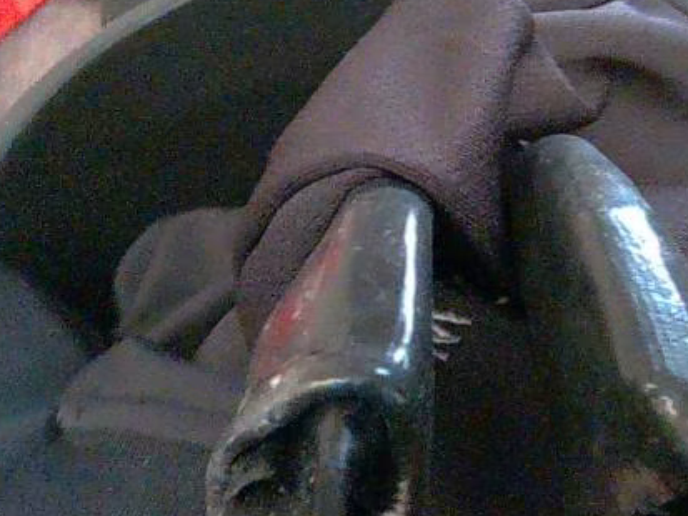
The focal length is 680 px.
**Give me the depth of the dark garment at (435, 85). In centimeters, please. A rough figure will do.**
approximately 9 cm

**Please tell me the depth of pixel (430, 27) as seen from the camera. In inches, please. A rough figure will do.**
approximately 4 in

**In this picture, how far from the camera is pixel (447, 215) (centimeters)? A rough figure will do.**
approximately 8 cm

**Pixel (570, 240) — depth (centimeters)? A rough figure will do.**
approximately 7 cm

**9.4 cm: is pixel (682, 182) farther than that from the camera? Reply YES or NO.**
YES

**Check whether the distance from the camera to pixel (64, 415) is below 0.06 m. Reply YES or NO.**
NO

